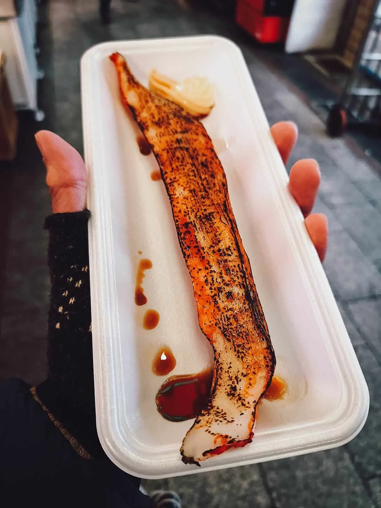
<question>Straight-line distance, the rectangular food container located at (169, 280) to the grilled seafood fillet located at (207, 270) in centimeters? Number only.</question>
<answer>2.5</answer>
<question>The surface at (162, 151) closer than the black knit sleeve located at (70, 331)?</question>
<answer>no</answer>
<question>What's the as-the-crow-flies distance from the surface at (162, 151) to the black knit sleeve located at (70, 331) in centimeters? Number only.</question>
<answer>11.2</answer>
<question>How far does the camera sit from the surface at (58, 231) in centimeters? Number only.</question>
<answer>22.8</answer>
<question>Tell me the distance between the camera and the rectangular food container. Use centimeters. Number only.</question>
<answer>24.0</answer>
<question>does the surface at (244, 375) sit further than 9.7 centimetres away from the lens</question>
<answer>yes</answer>
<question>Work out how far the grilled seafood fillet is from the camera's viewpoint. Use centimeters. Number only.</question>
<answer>22.4</answer>
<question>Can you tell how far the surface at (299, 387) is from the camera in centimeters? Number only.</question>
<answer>21.0</answer>
